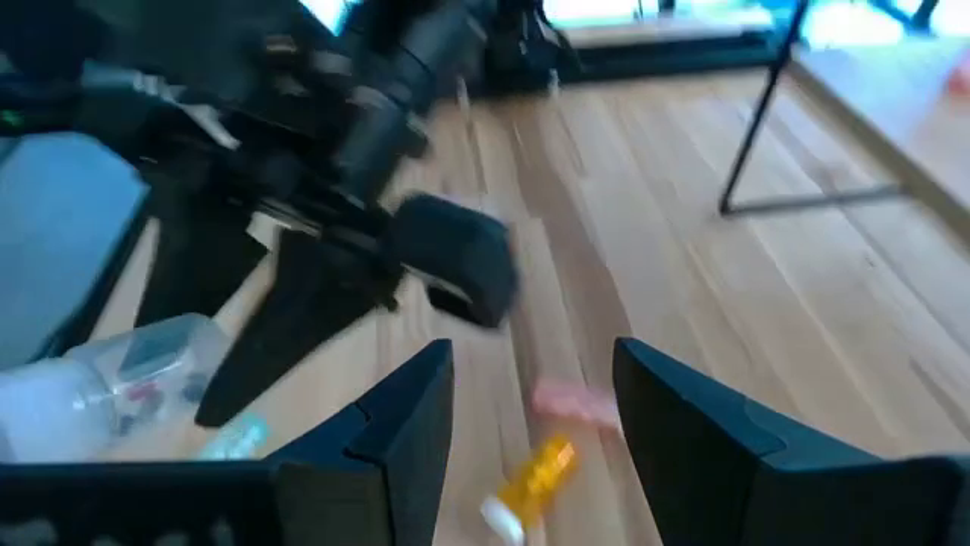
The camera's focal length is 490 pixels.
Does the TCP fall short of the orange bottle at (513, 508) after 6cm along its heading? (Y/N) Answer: Y.
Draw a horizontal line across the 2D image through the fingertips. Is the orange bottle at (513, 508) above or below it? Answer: Below.
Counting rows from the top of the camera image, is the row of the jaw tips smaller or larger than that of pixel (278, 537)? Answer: Smaller.
